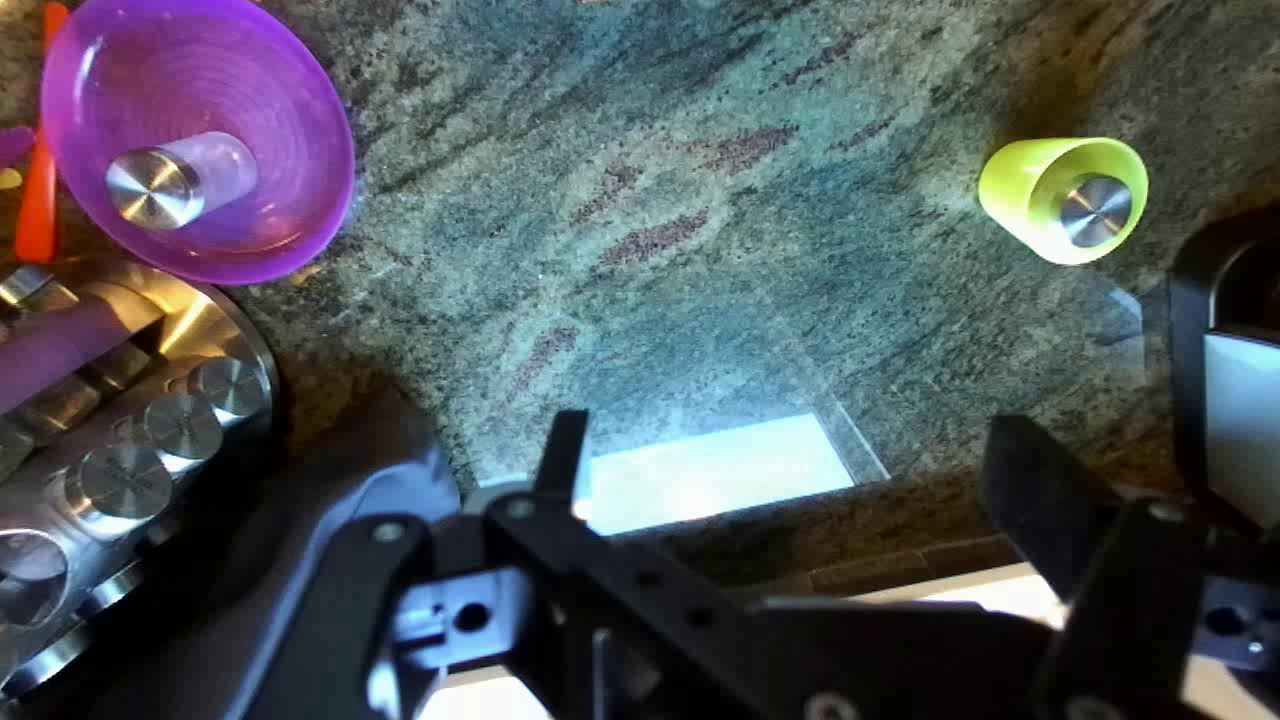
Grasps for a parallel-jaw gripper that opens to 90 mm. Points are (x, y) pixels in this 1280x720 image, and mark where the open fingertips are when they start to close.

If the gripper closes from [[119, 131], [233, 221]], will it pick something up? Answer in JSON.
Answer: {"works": true}

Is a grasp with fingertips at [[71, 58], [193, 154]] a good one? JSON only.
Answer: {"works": false, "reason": "finger_hits_object"}

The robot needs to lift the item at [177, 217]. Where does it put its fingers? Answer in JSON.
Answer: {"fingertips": [[143, 127], [204, 236]]}

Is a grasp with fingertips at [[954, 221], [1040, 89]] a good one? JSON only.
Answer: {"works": false, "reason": "misses"}

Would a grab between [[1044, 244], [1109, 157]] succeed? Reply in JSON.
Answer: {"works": false, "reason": "too_narrow"}

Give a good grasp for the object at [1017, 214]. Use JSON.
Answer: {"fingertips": [[1036, 264], [1107, 126]]}

